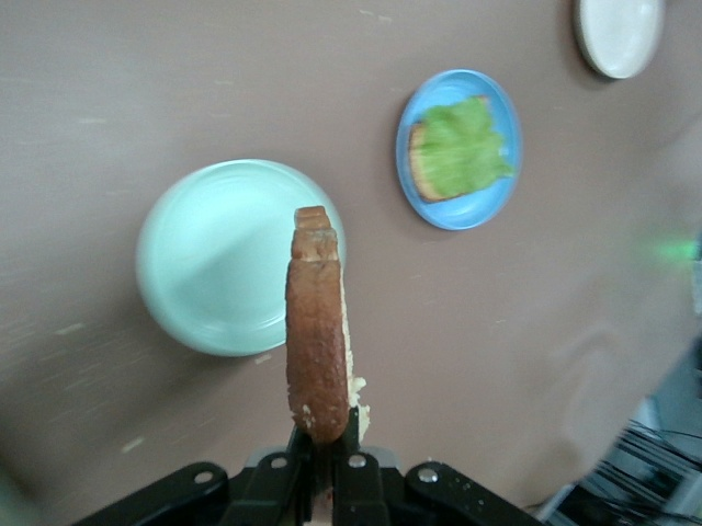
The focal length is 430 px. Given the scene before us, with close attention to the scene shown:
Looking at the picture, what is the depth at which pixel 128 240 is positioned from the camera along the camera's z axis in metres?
0.402

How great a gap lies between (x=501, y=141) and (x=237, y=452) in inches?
19.98

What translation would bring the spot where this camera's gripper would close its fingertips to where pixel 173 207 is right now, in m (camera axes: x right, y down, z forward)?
(-0.164, -0.120, 0.244)

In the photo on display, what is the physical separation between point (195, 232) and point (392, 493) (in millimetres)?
364

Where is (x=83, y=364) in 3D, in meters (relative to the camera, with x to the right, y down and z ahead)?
(-0.256, 0.092, 0.399)

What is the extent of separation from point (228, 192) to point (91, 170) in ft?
0.397

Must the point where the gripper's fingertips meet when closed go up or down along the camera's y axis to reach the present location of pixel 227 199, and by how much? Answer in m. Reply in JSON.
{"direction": "up", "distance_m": 0.131}

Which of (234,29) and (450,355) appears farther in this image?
(450,355)

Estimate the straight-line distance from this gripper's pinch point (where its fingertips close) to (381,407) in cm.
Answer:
42.9

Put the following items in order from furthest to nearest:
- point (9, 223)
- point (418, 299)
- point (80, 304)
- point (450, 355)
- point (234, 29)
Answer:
point (450, 355) → point (418, 299) → point (234, 29) → point (80, 304) → point (9, 223)

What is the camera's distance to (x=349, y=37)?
471 mm

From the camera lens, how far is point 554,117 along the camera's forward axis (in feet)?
2.095

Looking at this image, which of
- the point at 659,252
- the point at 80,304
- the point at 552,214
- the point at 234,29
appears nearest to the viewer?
the point at 80,304

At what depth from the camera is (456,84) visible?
0.533 m

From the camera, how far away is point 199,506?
0.336 ft

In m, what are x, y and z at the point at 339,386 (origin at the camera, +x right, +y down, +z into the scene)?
(-0.004, 0.035, 0.125)

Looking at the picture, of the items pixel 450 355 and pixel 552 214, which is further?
pixel 552 214

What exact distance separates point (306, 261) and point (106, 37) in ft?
1.205

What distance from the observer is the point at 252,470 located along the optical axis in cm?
11.7

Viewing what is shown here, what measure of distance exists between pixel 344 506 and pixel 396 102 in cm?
49.1

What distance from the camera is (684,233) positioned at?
86.7cm

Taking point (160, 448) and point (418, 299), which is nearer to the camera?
point (160, 448)

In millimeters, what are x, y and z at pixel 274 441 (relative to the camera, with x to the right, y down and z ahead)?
(-96, 208, 508)

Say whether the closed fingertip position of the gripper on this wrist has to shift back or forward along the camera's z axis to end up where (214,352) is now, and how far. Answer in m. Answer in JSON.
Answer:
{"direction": "forward", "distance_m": 0.286}

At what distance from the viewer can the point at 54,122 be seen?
0.364m

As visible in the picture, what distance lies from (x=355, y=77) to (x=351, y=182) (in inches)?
4.66

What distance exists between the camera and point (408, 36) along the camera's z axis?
504mm
